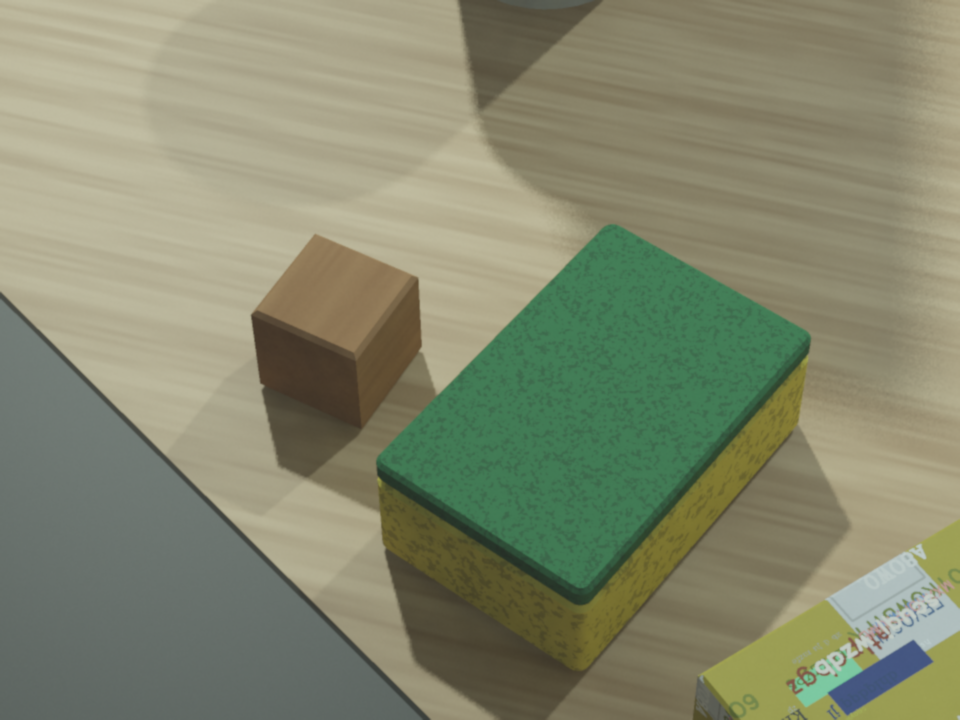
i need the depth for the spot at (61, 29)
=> It's 0.64 meters away.
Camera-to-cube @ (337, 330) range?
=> 0.54 meters or so.
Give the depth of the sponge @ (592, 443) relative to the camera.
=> I'd say 0.51 meters.
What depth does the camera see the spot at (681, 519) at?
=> Roughly 0.52 meters from the viewpoint.
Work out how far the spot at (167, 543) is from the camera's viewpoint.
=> I'd estimate 0.52 meters.
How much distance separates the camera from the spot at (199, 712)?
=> It's about 0.50 meters away.
